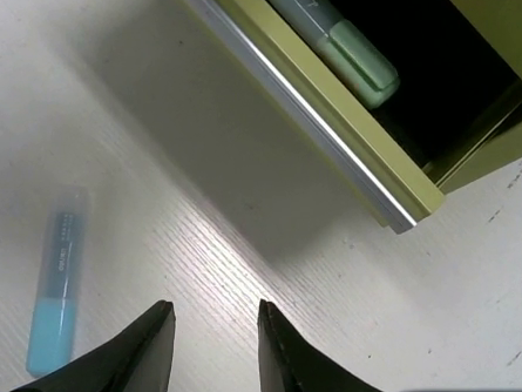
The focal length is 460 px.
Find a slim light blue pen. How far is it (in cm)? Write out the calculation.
Pixel: (55, 308)
Endpoints: (39, 279), (78, 285)
Apparent span = sqrt((78 - 39)^2 + (285 - 279)^2) = 39 px
True span ≈ 2.4 cm
Distance = focal length * true span / apparent span = 460 * 2.4 / 39 = 28.3 cm
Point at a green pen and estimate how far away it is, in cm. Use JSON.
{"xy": [332, 36], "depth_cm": 23.0}
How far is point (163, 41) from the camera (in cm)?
32.3
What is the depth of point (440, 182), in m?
0.194
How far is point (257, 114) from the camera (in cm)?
32.4
